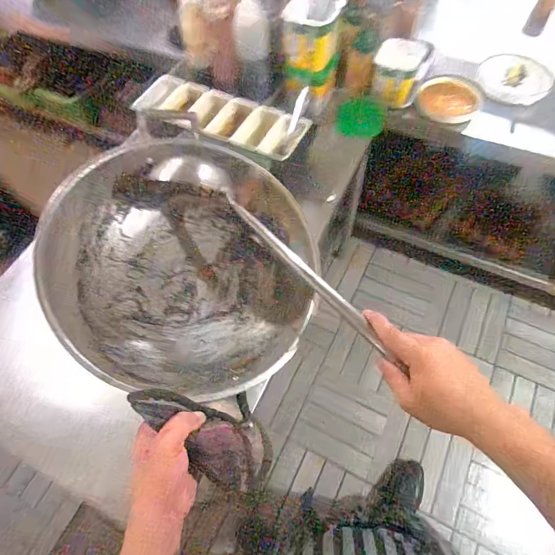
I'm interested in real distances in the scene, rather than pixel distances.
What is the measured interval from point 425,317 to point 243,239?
120.4 cm

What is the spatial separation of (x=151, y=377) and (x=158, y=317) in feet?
0.340

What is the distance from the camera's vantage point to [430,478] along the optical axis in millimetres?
1283

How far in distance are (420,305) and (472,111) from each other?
789mm

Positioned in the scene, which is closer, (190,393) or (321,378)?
(190,393)

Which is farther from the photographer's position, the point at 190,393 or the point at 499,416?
the point at 190,393

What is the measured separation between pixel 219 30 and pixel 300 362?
44.69 inches

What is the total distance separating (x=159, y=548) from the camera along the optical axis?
350mm

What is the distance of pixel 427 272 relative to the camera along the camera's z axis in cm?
152.0

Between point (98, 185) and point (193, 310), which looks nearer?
point (98, 185)

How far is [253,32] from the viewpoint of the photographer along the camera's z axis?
2.929 feet

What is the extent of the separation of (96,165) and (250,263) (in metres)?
0.254

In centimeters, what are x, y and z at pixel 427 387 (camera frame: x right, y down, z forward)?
(15.4, 11.3, 38.2)

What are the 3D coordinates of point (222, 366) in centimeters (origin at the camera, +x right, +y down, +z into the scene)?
(-7.3, 11.9, 49.4)

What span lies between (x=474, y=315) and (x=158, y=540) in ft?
4.820

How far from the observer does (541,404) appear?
1378mm

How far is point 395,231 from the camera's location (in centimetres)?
151.5

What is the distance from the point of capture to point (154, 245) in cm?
55.9

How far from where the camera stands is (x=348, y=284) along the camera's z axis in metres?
1.643

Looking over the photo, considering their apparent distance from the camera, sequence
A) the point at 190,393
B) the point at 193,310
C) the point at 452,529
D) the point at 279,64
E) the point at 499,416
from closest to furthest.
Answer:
the point at 499,416, the point at 190,393, the point at 193,310, the point at 279,64, the point at 452,529

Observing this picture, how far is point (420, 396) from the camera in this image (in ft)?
1.261

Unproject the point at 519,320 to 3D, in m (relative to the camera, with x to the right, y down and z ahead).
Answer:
(0.945, 0.170, 1.451)

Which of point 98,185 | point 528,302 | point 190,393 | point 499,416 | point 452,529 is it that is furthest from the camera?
point 528,302
